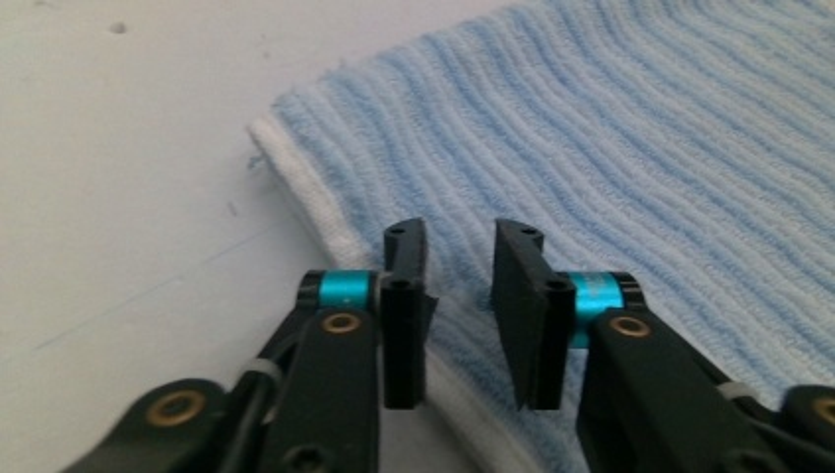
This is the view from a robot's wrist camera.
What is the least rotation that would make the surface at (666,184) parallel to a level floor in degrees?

2

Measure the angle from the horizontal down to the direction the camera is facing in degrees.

58

